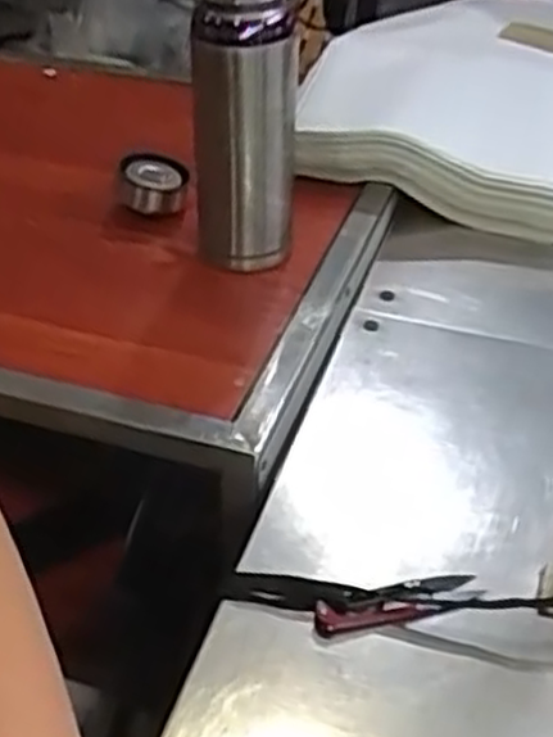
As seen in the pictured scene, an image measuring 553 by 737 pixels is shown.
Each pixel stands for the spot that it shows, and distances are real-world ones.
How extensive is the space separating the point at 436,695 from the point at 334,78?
0.767m

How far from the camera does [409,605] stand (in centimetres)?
55.8

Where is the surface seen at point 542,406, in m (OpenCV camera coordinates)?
(0.192, 0.028, 0.713)

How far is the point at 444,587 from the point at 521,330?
0.968ft

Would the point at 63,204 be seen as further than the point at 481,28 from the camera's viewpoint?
No

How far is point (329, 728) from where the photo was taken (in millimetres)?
503

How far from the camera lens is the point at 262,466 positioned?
64.5 centimetres

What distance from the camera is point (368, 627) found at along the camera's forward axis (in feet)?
1.800

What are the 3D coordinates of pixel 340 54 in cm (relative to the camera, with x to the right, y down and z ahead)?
(6.7, -33.7, 106.6)

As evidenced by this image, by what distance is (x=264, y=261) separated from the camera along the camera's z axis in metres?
0.809

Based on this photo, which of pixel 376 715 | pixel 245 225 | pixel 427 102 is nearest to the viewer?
pixel 376 715

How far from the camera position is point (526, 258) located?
0.907m

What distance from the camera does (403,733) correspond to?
50.2 cm

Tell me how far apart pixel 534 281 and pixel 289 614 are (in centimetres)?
44.5

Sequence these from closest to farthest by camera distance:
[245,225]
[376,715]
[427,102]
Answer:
1. [376,715]
2. [245,225]
3. [427,102]

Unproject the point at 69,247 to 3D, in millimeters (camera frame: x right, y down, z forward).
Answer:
(-182, -106, 839)

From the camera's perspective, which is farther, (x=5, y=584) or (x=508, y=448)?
(x=508, y=448)

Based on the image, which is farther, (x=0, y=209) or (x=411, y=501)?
(x=0, y=209)

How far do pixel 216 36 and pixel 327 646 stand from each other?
44.0 cm

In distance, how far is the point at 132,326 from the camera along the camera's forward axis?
748mm

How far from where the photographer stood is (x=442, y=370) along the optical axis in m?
0.752

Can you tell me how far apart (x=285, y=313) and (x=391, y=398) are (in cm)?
10.7

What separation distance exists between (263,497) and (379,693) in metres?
0.174
